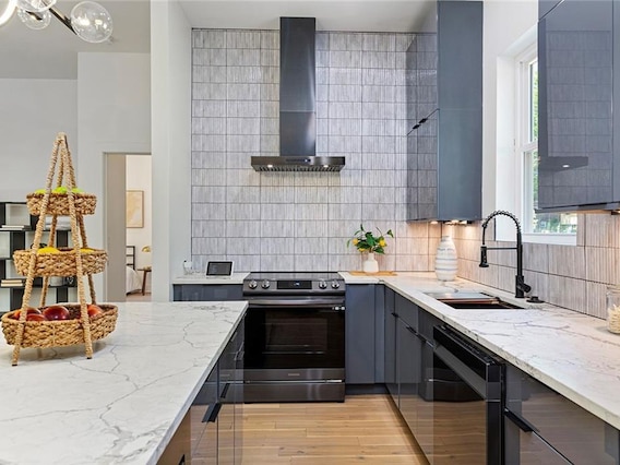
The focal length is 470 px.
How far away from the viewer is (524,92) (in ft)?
9.56

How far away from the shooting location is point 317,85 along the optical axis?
161 inches

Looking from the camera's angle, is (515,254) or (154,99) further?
(154,99)

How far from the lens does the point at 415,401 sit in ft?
8.63

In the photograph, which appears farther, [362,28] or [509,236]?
[362,28]

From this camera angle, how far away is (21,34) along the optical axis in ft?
13.7

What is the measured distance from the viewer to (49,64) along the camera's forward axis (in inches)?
195

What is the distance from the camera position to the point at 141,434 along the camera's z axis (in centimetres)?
81

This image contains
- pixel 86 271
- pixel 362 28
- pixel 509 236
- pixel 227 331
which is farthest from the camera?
pixel 362 28

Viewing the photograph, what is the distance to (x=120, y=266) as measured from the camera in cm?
571

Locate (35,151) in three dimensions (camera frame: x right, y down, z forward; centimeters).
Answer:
(-317, -94, 541)

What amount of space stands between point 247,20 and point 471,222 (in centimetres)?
244

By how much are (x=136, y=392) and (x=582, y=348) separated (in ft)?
4.28

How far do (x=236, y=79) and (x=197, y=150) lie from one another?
0.71m

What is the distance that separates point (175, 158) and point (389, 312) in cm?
196

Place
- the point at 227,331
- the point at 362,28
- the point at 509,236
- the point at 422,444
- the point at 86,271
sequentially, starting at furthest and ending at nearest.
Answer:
the point at 362,28 → the point at 509,236 → the point at 422,444 → the point at 227,331 → the point at 86,271

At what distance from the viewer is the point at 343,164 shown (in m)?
3.67

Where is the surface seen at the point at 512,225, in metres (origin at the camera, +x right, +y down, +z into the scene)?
(1.28, -0.04, 2.92)

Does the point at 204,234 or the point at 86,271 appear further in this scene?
the point at 204,234

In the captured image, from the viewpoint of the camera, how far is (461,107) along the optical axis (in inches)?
126

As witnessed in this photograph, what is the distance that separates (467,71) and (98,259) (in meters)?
2.81

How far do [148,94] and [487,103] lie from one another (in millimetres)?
3329

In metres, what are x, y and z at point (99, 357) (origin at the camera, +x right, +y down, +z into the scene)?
(-0.58, 0.35, 1.30)
